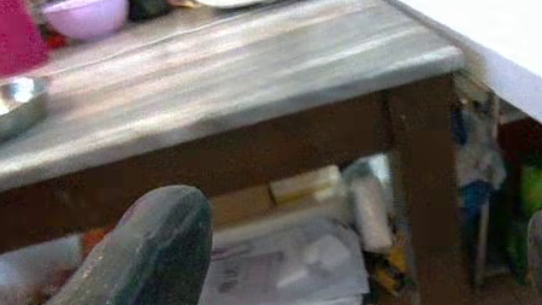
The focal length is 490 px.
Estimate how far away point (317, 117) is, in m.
0.435
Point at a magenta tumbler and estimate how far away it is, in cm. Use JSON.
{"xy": [4, 46], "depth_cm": 69.8}
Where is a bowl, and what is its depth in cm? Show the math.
Location: (95, 13)
Edges: (54, 27), (127, 5)
Size in the image = sqrt((127 - 54)^2 + (27 - 5)^2) = 76 px
Real size ≈ 12.2 cm
Depth = focal length * real size / size in the image = 490 * 12.2 / 76 = 78.7 cm
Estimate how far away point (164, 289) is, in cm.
7.5
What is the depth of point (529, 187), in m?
0.934
